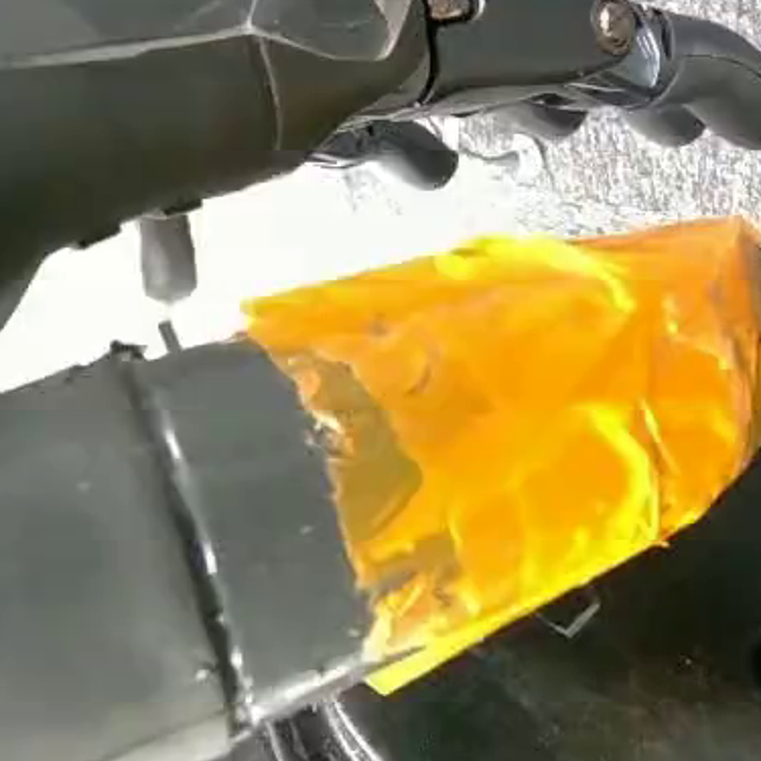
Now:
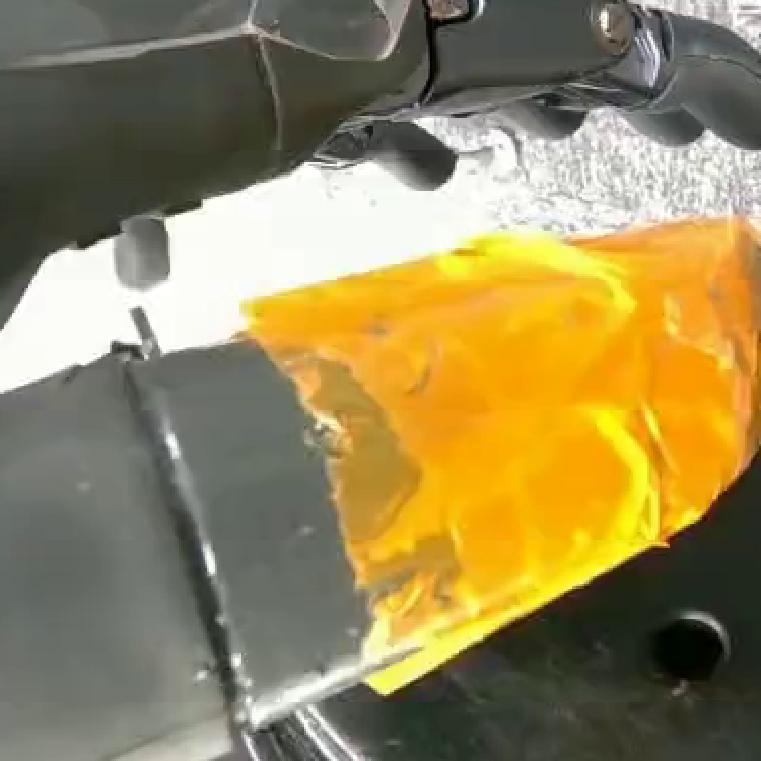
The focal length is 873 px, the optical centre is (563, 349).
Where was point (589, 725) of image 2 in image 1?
[684, 757]
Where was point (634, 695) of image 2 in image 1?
[736, 721]
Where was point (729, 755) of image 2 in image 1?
out of view
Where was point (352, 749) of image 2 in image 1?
out of view
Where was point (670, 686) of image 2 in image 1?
out of view
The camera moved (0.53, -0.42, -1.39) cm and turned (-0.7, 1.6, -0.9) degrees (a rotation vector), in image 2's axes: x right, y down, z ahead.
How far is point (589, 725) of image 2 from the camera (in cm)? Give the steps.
In image 1: (684, 757)
Lens distortion: small
With the camera's turn undone = (684, 757) rotated by (0.7, -1.6, 0.9) degrees = (652, 744)
Shift in x = 652 − 589 = 63 px
Pixels from centre = 652 − 563 = 89 px
Depth = (focal length × move right − pixels from centre × move ahead) / shift = (873 × 0.53 − 89 × (-1.39)) / 63 = (462.69 − (-123.71)) / 63 = 586.4 / 63 = 9.3 cm
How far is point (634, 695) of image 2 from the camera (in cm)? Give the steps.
In image 1: (736, 721)
Lens distortion: small
With the camera's turn undone = (736, 721) rotated by (0.7, -1.6, 0.9) degrees = (704, 709)
Shift in x = 704 − 634 = 70 px
Pixels from centre = 704 − 563 = 141 px
Depth = (focal length × move right − pixels from centre × move ahead) / shift = (873 × 0.53 − 141 × (-1.39)) / 70 = (462.69 − (-195.99)) / 70 = 658.68 / 70 = 9.4 cm
